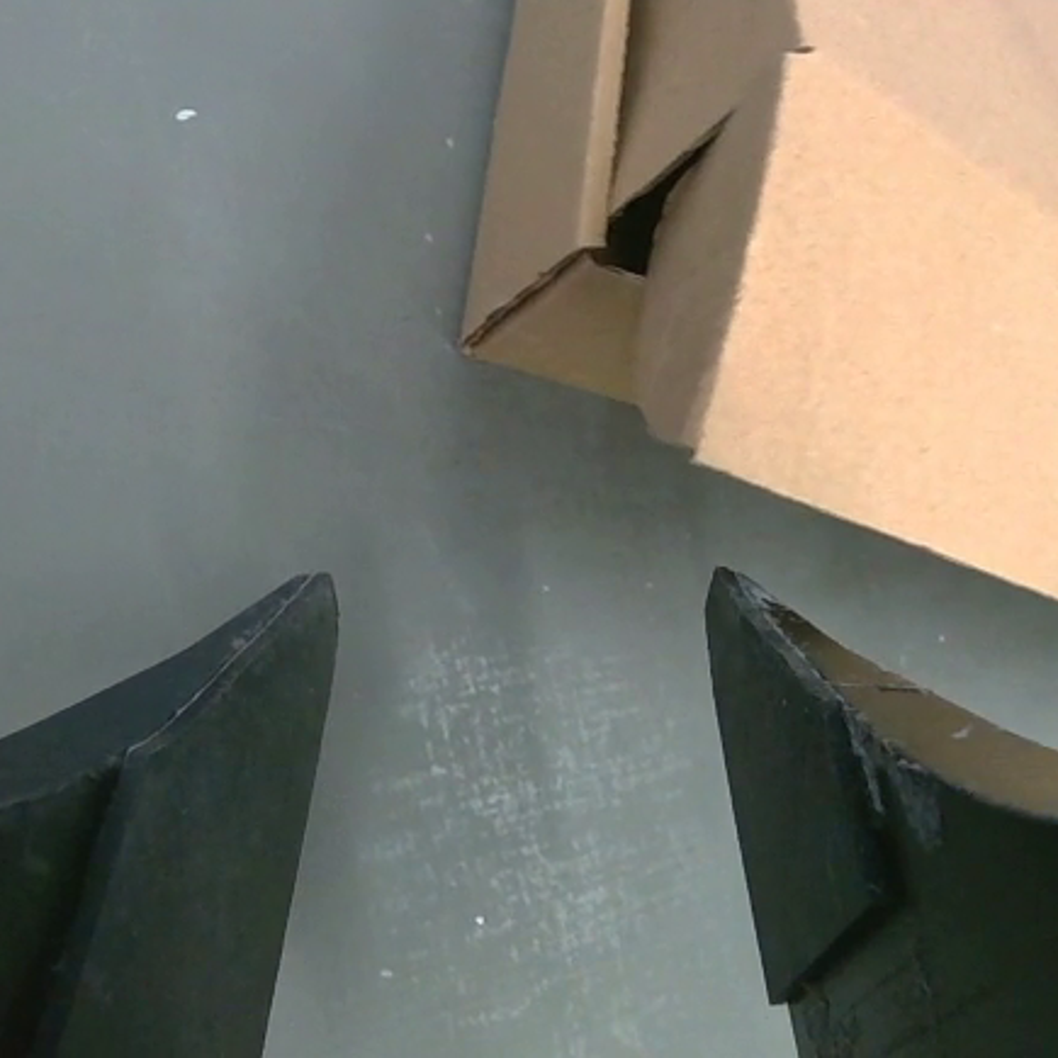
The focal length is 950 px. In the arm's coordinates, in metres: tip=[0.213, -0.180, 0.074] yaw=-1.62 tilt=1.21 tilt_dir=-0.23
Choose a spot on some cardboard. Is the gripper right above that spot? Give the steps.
Cardboard: at (884, 188)
Going straight down, the gripper lands at: (397, 643)
Gap right in the picture ≈ 0.035 m
Gap up in the picture ≈ 0.055 m
Picture right, in the arm's axes = (cos(yaw), sin(yaw)) = (cos(-1.62), sin(-1.62)) = (-0.049, -0.999)
Picture up, in the arm's axes = (-sin(yaw), cos(yaw)) = (0.999, -0.049)
Move = gap right × picture right + gap up × picture up = 0.035 × (-0.049, -0.999) + 0.055 × (0.999, -0.049) = (0.053, -0.038) m
Target = tip + move = (0.213, -0.180) + (0.053, -0.038) = (0.266, -0.218) m
Distance to move = √(0.053² + (-0.038)²) = 0.065 m
Lined up (within 0.02 m)? 0.065 ≥ 0.02, so no
